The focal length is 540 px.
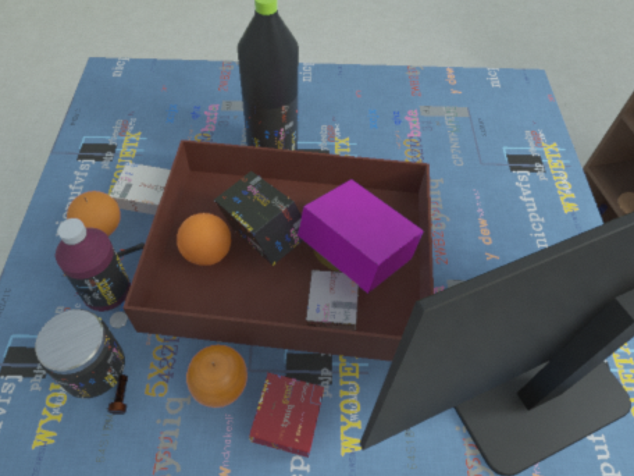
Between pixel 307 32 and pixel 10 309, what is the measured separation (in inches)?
73.30

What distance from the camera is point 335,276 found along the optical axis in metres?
0.78

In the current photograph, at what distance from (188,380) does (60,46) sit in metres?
2.02

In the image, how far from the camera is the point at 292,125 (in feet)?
2.78

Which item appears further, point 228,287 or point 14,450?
point 228,287

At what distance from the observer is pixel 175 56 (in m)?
2.17

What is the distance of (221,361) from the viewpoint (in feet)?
2.19

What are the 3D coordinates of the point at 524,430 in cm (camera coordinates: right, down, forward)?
(26.0, 24.0, 69.7)

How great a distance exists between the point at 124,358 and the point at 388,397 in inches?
17.09

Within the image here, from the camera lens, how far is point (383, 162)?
2.794ft

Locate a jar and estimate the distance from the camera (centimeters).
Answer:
(79, 354), 63.4 centimeters

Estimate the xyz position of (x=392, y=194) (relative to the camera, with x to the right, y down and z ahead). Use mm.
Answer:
(126, -74, 905)

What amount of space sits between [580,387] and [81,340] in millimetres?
637

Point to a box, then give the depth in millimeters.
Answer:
[262,216], 734 millimeters

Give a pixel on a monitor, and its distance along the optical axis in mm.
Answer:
(558, 326), 496 mm

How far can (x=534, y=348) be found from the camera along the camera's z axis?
533mm

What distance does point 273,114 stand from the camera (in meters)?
0.80

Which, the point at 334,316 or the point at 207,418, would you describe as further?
the point at 334,316

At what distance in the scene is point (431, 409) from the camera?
55.7 centimetres
